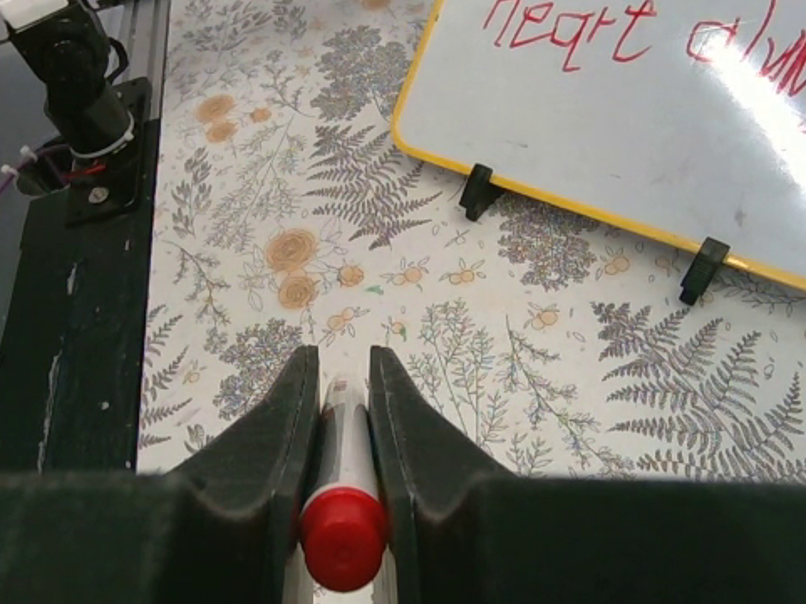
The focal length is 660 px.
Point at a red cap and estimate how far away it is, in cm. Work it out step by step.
Pixel: (344, 520)
Opposite edges: (343, 487), (343, 591)
Size in pixels = 591 - 487 = 104 px
Real size ~ 1.1 cm
Depth = focal length * real size / size in pixels = 660 * 1.1 / 104 = 7.0 cm
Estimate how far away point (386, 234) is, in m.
0.475
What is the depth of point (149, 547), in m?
0.035
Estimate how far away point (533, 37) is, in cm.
44.0
